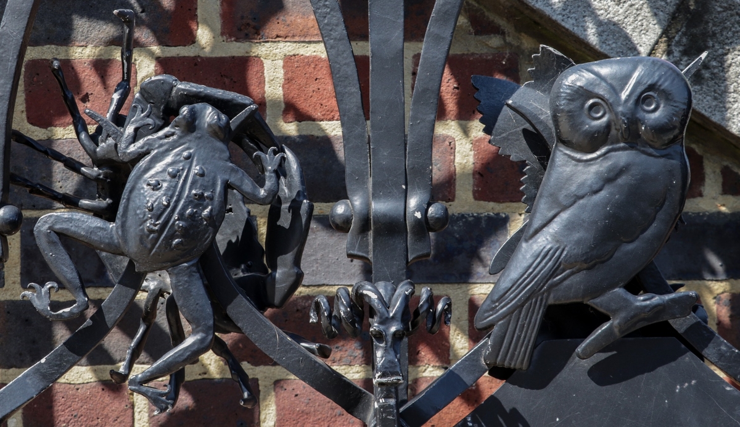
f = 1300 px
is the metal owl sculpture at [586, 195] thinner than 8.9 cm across No.
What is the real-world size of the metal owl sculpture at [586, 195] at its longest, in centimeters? About 24.1 cm.
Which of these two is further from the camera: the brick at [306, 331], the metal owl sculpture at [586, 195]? The brick.
